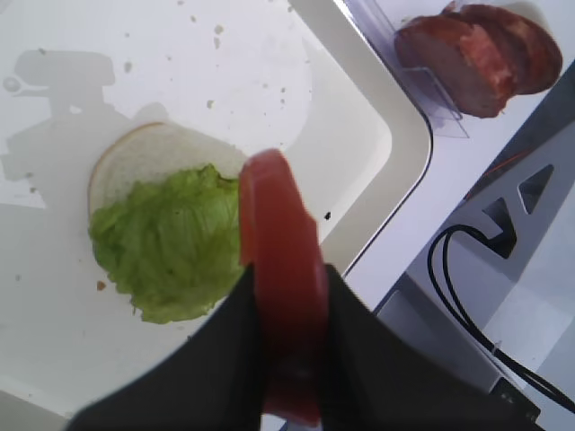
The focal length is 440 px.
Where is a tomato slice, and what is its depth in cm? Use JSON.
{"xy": [278, 231], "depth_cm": 9.9}
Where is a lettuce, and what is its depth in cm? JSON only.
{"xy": [166, 242], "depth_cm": 19.7}
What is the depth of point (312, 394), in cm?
10.4
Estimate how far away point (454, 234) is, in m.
0.495
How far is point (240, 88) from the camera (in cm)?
22.1
